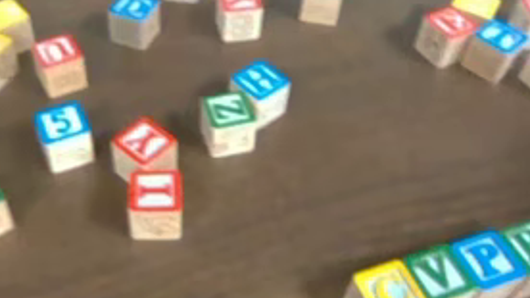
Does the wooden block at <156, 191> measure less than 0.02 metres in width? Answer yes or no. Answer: No.
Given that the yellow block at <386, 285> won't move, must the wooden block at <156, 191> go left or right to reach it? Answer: Right.
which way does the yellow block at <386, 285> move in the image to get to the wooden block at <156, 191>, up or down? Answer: Up.
